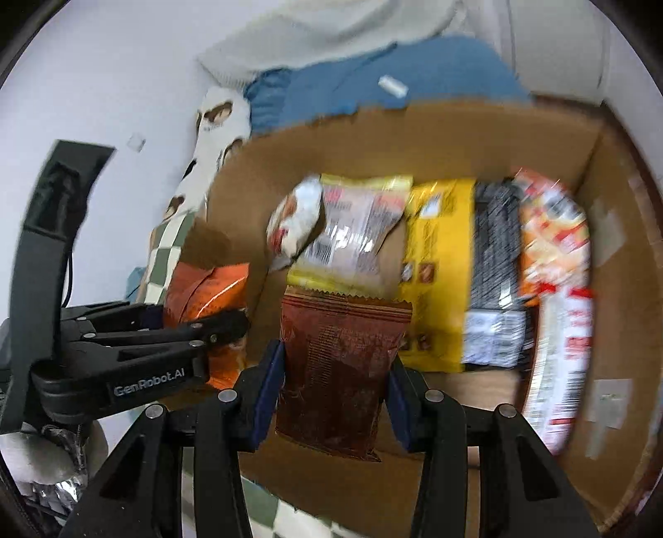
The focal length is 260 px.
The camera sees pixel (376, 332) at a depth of ten centimetres.
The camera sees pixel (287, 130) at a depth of twenty centimetres.
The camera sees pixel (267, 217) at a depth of twenty-eight centimetres.
